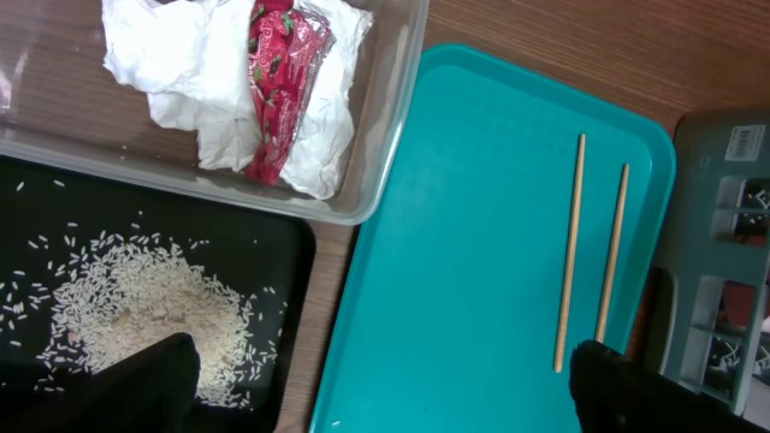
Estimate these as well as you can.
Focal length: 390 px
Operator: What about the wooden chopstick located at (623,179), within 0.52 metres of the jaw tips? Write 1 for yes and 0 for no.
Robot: 1
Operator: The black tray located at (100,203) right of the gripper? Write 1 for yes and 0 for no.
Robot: 0
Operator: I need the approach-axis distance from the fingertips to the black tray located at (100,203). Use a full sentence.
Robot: Ignoring sideways offset, the black tray located at (100,203) is ahead of the fingertips along the gripper's axis by 19.7 centimetres.
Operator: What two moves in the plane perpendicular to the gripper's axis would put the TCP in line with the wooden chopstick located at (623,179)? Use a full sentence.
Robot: To line the gripper up with the wooden chopstick located at (623,179) in its own frame, it should move 24.6 centimetres to the right and 6.9 centimetres down.
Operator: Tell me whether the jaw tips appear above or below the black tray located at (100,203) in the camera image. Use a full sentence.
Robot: In the camera image, the jaw tips are below the black tray located at (100,203).
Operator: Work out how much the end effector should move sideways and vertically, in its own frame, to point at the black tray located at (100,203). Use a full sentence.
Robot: Aligning the claw with the black tray located at (100,203) in the gripper's frame takes 21.7 centimetres to the left and 4.8 centimetres down.
